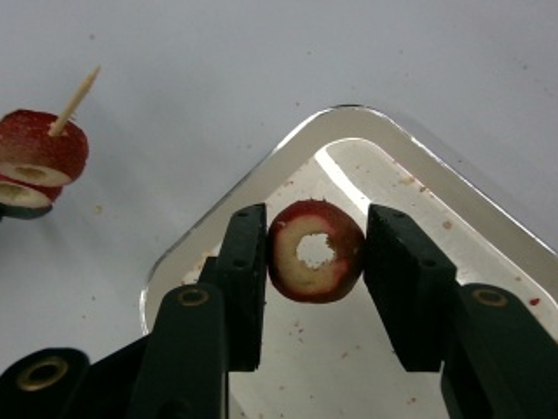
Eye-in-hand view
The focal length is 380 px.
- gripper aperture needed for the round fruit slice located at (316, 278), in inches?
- I'd put it at 0.8 in.
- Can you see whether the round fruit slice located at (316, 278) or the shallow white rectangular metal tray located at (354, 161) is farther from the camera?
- The shallow white rectangular metal tray is further.
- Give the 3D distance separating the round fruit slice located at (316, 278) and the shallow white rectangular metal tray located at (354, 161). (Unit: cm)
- Looks like 11.2 cm.
